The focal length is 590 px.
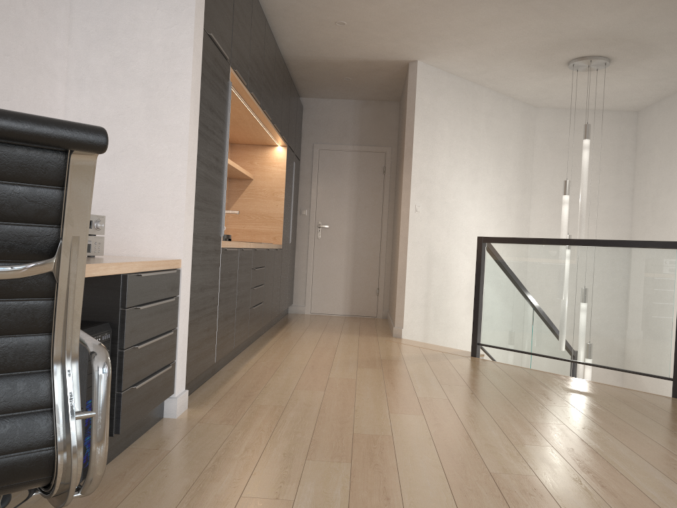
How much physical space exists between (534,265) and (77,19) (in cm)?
346

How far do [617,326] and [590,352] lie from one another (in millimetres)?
269

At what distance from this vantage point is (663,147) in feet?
21.3

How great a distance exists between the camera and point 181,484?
202cm

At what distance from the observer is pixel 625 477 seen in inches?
90.6

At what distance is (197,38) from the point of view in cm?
281

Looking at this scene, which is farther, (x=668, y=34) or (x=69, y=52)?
(x=668, y=34)

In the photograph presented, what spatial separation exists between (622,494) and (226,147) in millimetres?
2662

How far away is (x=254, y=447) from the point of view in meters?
2.42

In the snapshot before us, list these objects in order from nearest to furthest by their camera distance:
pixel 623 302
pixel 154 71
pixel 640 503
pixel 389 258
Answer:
pixel 640 503
pixel 154 71
pixel 623 302
pixel 389 258

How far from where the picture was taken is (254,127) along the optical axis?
5.23 m

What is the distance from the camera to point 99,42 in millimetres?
2777

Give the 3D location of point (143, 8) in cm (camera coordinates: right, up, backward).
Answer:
(-92, 116, -277)

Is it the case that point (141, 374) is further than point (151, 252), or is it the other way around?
point (151, 252)

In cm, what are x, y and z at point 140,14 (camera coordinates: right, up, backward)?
(-93, 113, -277)

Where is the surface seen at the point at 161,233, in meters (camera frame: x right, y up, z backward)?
(-0.84, 0.10, -2.77)

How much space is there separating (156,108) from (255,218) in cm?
337

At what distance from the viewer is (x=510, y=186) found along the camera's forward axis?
6889 millimetres

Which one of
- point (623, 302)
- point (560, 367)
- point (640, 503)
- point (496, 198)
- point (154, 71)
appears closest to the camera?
point (640, 503)

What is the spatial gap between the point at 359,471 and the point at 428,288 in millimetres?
3838

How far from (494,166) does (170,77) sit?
4.64 meters

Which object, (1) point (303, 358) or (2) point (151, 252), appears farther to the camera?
(1) point (303, 358)

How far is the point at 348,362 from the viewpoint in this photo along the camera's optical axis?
434 centimetres
